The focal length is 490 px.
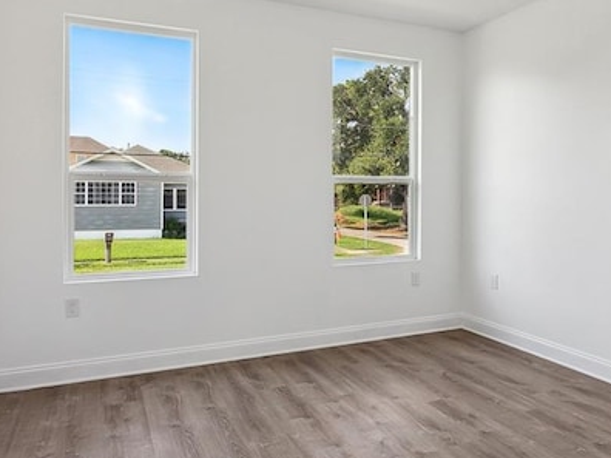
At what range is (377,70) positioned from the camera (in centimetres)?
432

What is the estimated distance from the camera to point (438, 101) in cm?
450

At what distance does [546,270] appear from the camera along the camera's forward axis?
380 centimetres

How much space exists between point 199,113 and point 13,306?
1783mm

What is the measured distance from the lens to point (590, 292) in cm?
347

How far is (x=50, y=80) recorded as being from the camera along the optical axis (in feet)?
10.5

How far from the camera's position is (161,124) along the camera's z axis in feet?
11.9

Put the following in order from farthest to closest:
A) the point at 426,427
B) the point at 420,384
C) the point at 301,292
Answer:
1. the point at 301,292
2. the point at 420,384
3. the point at 426,427

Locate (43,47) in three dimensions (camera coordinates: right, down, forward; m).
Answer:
(-1.72, -1.20, 3.16)

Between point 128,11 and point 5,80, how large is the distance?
931 millimetres

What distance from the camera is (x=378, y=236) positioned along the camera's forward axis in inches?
174

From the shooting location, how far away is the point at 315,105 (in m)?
3.99

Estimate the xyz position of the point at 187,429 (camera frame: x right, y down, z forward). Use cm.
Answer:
(-63, 107, 272)

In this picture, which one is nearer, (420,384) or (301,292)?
(420,384)

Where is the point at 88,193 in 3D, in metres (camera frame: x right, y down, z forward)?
(-1.52, -0.26, 3.45)

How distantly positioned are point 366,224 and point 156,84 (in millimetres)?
2104

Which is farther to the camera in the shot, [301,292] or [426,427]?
[301,292]

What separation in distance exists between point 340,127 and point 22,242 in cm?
254

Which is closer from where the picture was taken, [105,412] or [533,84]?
[105,412]

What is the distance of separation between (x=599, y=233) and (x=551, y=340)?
0.92 metres

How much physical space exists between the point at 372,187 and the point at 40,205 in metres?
2.62

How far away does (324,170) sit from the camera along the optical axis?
407 cm

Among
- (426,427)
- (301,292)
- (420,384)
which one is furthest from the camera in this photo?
(301,292)
